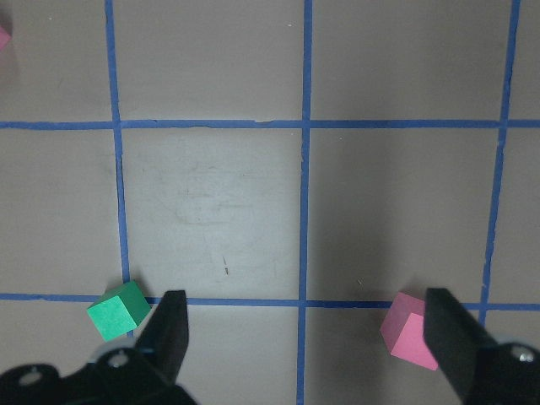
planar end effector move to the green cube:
Left: 21 centimeters, down: 16 centimeters
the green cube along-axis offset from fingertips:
30 centimeters
